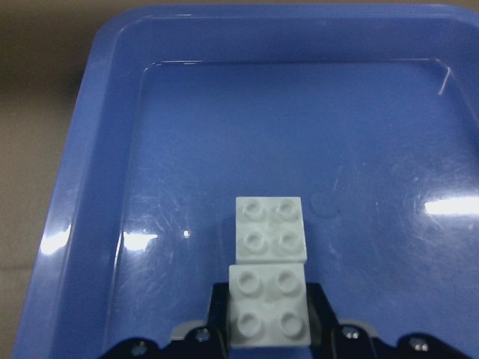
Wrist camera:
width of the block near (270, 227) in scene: 3 centimeters
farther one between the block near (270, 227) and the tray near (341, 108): the tray
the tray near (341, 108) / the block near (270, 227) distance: 11 centimeters
